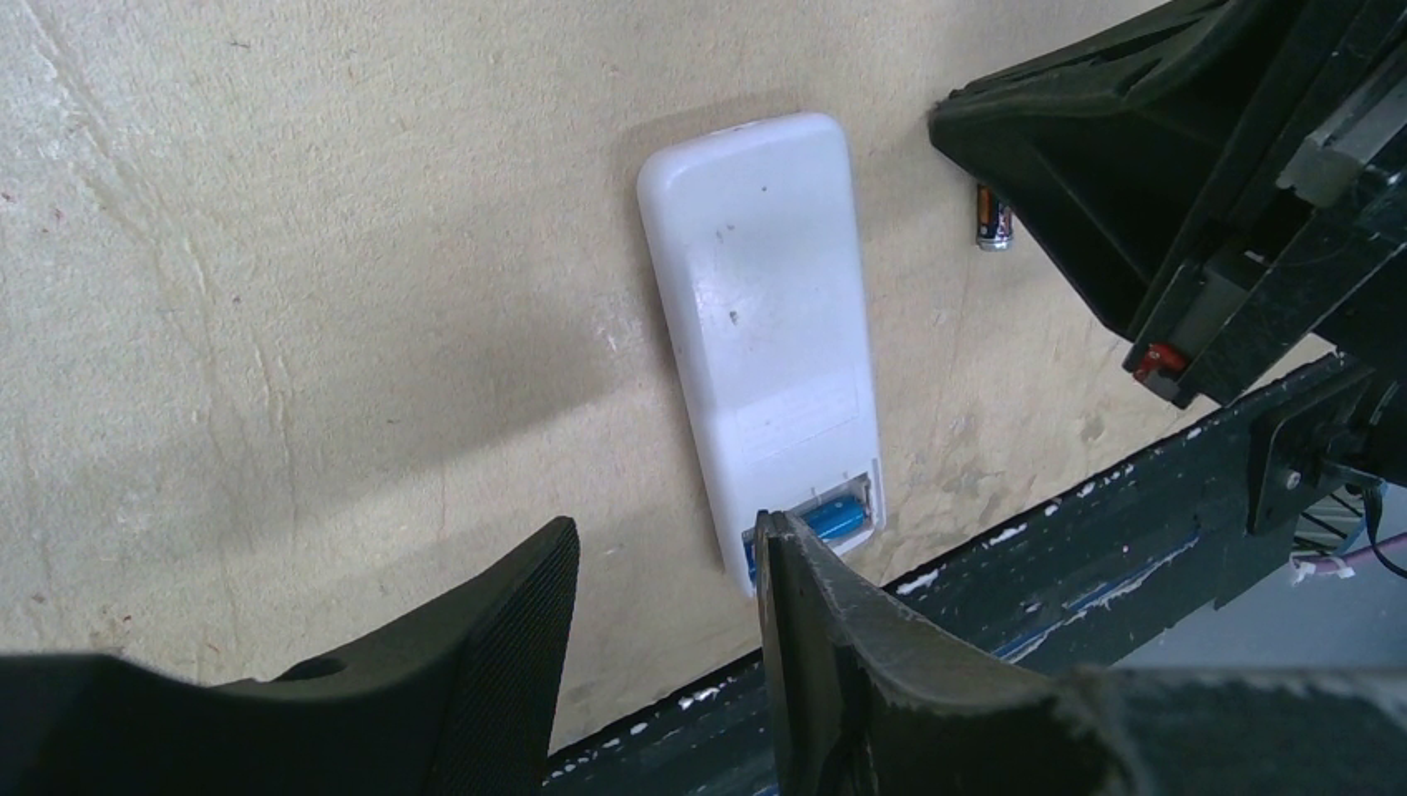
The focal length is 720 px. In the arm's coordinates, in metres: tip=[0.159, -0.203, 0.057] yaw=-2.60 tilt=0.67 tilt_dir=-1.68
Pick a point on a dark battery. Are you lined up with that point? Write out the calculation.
Dark battery: pixel (989, 223)
Spot straight below the gripper: (602, 440)
Offset right in the picture ≈ 0.127 m
Offset up in the picture ≈ 0.053 m
Picture right, in the arm's axes = (cos(yaw), sin(yaw)) = (cos(-2.60), sin(-2.60)) = (-0.857, -0.516)
Picture up, in the arm's axes = (-sin(yaw), cos(yaw)) = (0.516, -0.857)
Move = offset right · picture right + offset up · picture up = 0.127 · (-0.857, -0.516) + 0.053 · (0.516, -0.857) = (-0.081, -0.111) m
Target = tip + move = (0.159, -0.203) + (-0.081, -0.111) = (0.078, -0.314) m
Length of the move = √((-0.081)² + (-0.111)²) = 0.137 m
Lined up (within 0.02 m)? 0.137 ≥ 0.02, so no
